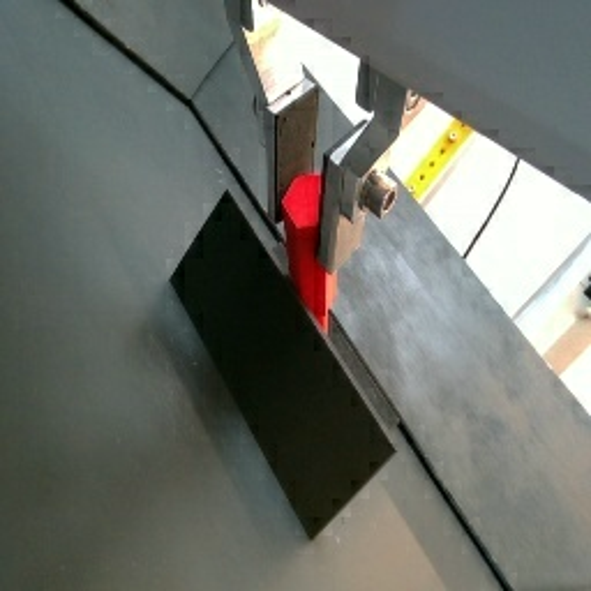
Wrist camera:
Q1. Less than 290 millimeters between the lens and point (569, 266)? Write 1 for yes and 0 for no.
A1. 0

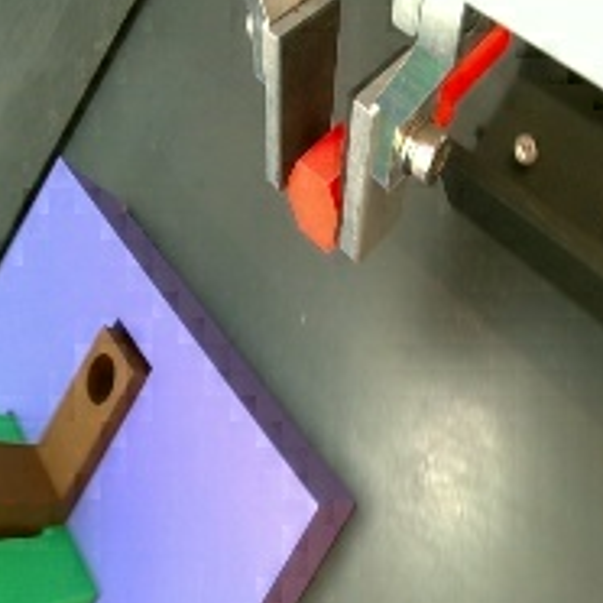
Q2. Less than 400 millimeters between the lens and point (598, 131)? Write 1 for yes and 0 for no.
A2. 1

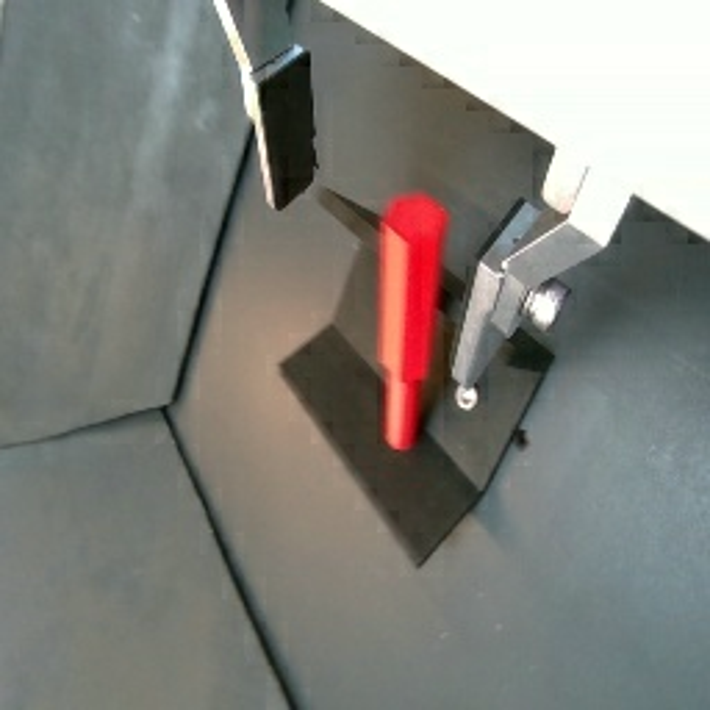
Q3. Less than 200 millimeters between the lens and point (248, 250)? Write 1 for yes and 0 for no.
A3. 0

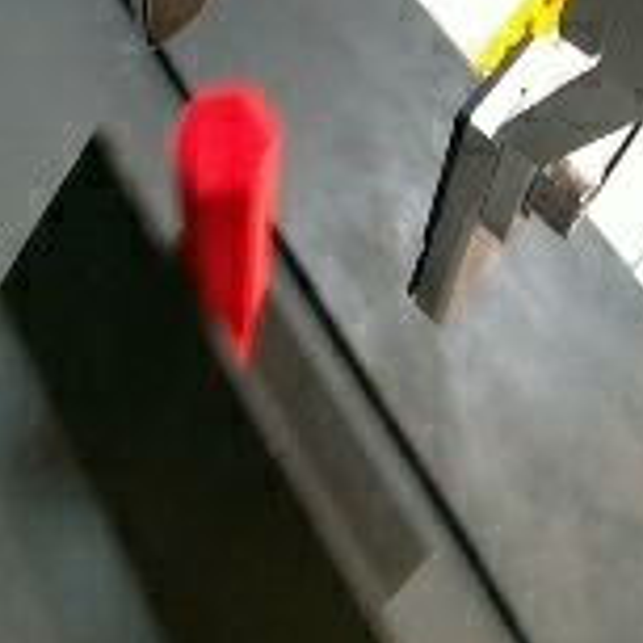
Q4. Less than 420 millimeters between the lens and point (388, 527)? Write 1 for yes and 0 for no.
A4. 1

